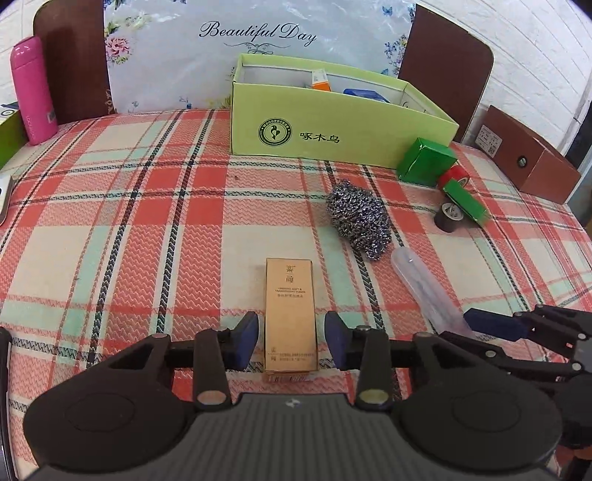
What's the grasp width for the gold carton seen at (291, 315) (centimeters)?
2.9 centimeters
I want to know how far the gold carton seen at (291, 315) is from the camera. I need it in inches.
6.1 inches
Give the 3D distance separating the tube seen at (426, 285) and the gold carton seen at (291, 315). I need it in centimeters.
13.5 centimeters
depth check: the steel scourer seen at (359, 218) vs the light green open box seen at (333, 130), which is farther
The light green open box
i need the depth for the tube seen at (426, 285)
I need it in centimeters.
22.0 centimeters
